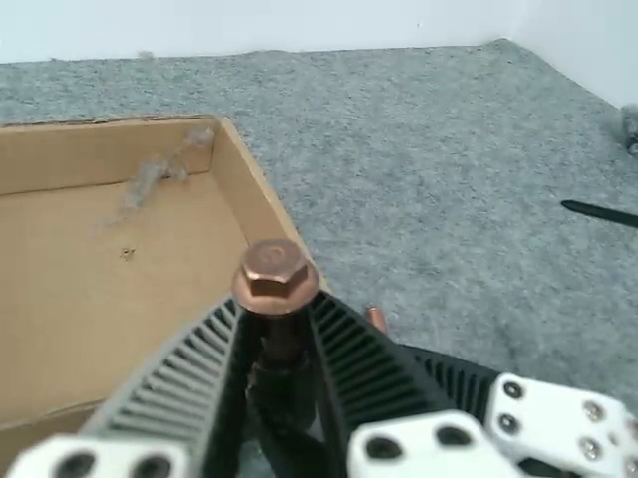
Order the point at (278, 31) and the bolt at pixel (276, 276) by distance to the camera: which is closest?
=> the bolt at pixel (276, 276)
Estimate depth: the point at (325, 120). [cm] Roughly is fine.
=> 43 centimeters
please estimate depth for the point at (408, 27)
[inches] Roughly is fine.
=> 22 inches
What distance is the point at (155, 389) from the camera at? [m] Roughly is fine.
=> 0.09 meters
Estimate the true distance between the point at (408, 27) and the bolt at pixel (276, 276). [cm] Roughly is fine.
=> 55 centimeters
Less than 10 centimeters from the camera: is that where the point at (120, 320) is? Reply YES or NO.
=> NO
